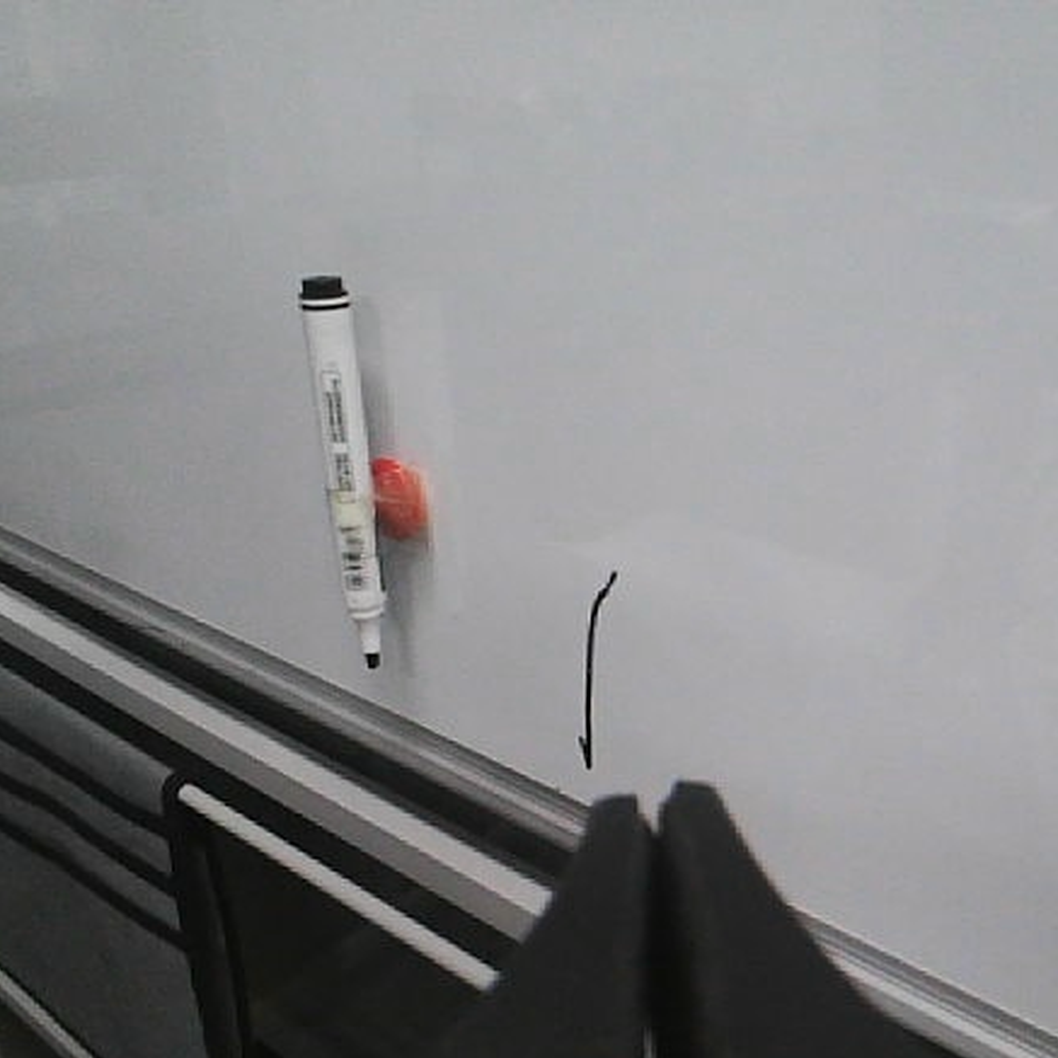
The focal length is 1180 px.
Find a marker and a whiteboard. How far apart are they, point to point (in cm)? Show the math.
Marker: at (325, 303), depth: about 37.5 cm
Whiteboard: at (959, 352), depth: about 27.0 cm
Gap across the image: about 17.7 cm
Depth gap = 37.5 - 27.0 = 10.5 cm
Distance = sqrt(gap across the image^2 + depth gap^2) = sqrt(17.7^2 + 10.5^2) = 20.6 cm
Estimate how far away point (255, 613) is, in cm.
49.9
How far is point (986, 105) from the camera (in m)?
0.249
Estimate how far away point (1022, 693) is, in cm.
28.8
